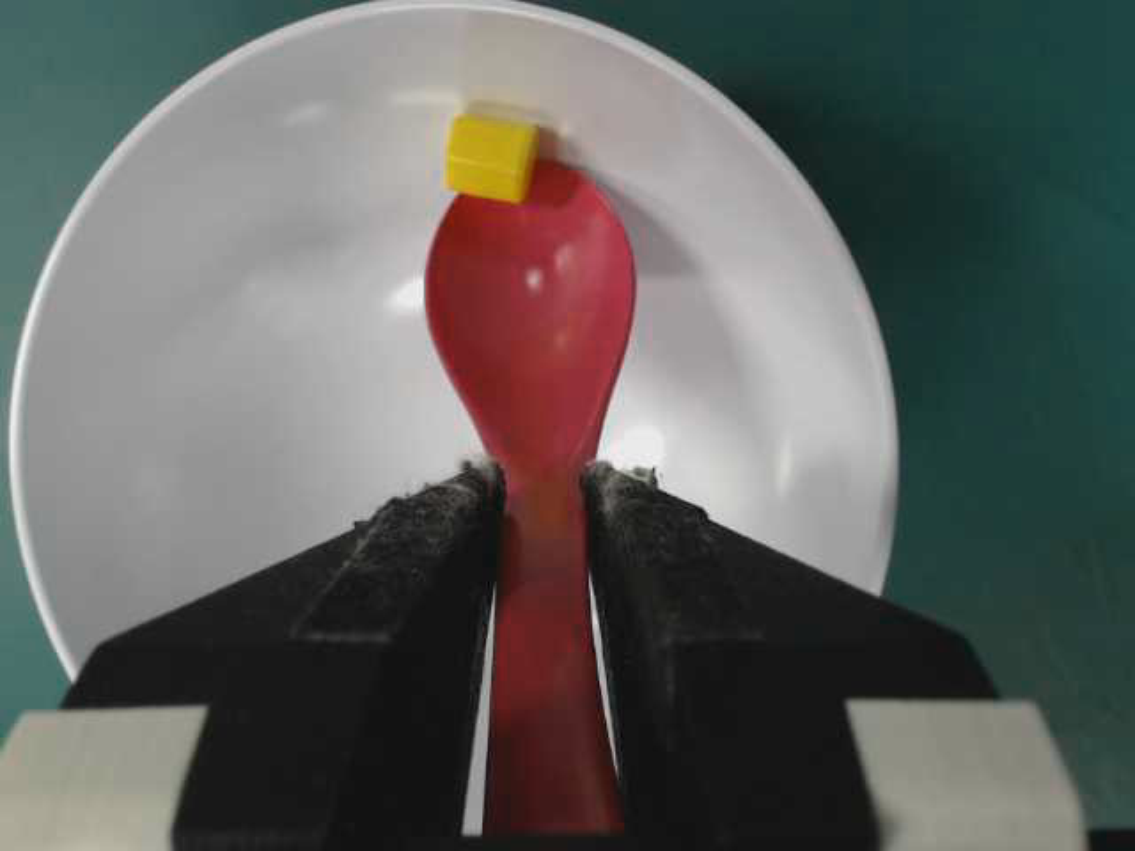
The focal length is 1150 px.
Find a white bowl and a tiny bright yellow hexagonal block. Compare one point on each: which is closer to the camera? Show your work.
White bowl: at (231, 382), depth ≈ 23.7 cm
Tiny bright yellow hexagonal block: at (490, 151), depth ≈ 20.0 cm
Compare the depths: 20.0 < 23.7
Closer: tiny bright yellow hexagonal block
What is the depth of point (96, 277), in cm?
21.0
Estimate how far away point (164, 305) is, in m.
0.222
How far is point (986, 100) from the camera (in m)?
0.234
